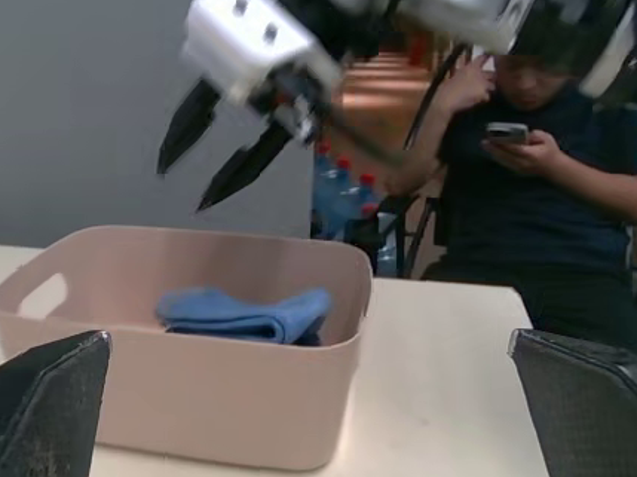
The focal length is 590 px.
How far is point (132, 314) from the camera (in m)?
0.497
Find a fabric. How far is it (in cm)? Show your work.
Position in the image: (198, 311)
Opposite edges: (158, 316), (325, 316)
Apparent size = 325 − 158 = 167 px
Real size ≈ 10.4 cm
Distance from the camera = focal length × real size / apparent size = 590 × 10.4 / 167 = 36.7 cm
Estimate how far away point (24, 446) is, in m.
0.067
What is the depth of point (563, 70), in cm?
29.6
